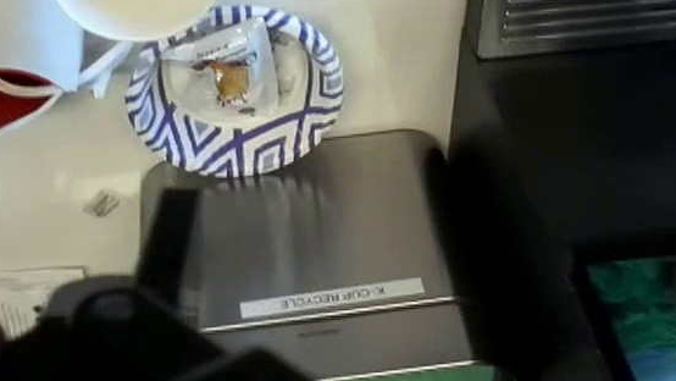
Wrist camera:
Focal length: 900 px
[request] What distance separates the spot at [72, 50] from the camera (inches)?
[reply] 21.0 in
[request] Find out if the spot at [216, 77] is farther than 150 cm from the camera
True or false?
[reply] false
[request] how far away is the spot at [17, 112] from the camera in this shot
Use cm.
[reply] 55.4 cm
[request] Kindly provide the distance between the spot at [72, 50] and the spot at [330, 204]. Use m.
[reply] 0.217 m
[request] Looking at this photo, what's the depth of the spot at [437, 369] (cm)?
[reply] 55.6 cm
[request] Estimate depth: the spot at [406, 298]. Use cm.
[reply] 59.1 cm
